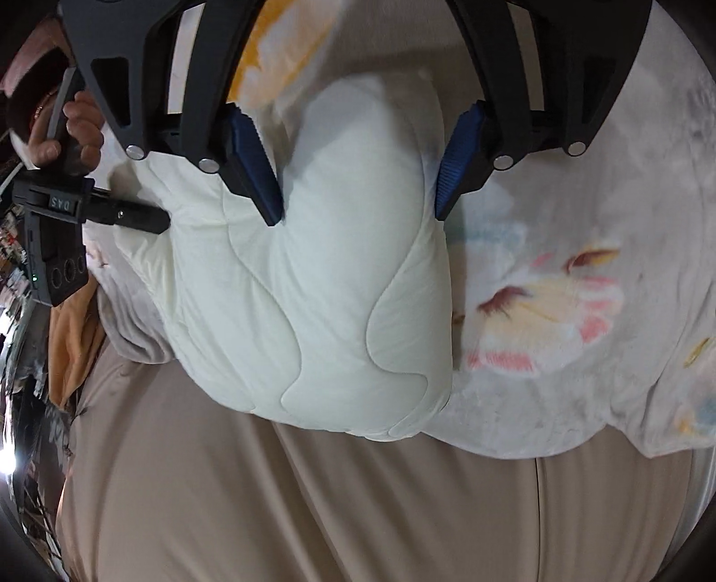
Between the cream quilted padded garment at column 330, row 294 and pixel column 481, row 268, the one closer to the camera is the cream quilted padded garment at column 330, row 294.
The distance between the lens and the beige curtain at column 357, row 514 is 33.9 cm.
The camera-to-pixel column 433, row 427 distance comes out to 42.5 cm.
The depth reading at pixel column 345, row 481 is 38.9 cm.
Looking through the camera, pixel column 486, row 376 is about 31.6 cm away.
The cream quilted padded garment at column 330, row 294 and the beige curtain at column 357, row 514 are 41.9 cm apart.
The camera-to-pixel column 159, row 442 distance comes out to 46.4 cm.
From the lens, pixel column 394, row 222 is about 10.7 cm away.
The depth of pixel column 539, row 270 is 19.5 cm.
